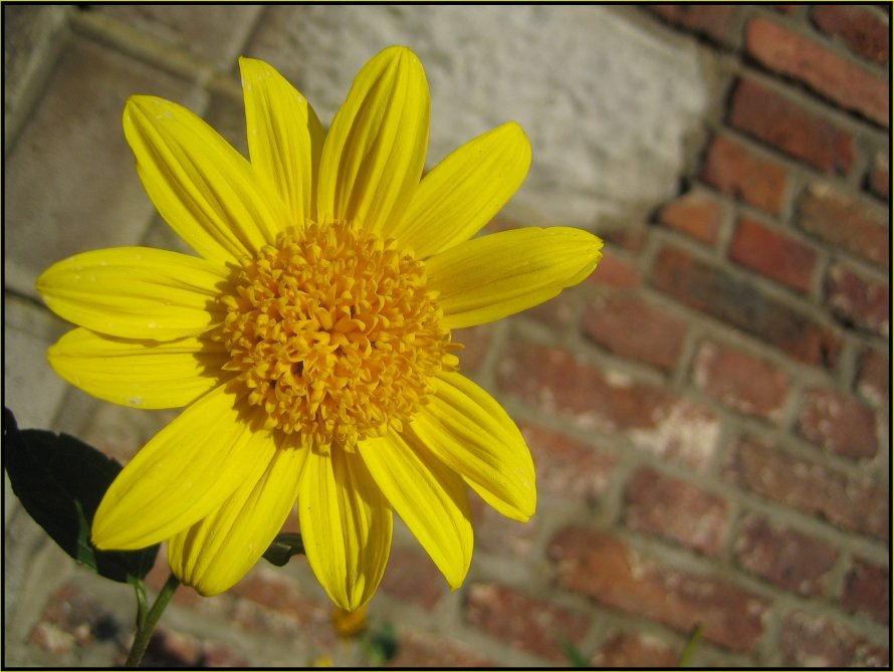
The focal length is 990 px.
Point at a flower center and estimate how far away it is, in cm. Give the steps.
Position in the image: (336, 334)
Endpoints: (253, 260), (418, 407)
Size in pixels = √((418 − 253)² + (407 − 260)²) = 221 px
True size ≈ 3.4 cm
Depth = focal length × true size / size in pixels = 990 × 3.4 / 221 = 15.2 cm
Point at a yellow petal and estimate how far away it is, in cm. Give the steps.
Position in the image: (137, 291)
Endpoints: (36, 285), (217, 297)
Size in pixels = √((217 − 36)² + (297 − 285)²) = 181 px
True size ≈ 2.7 cm
Depth = focal length × true size / size in pixels = 990 × 2.7 / 181 = 14.8 cm
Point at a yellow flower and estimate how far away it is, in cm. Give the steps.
Position in the image: (310, 332)
Endpoints: (230, 586), (399, 47)
Size in pixels = √((399 − 230)² + (586 − 47)²) = 565 px
True size ≈ 8.7 cm
Depth = focal length × true size / size in pixels = 990 × 8.7 / 565 = 15.2 cm
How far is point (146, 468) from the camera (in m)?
0.14
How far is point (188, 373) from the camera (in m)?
0.15
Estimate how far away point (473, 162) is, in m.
0.15
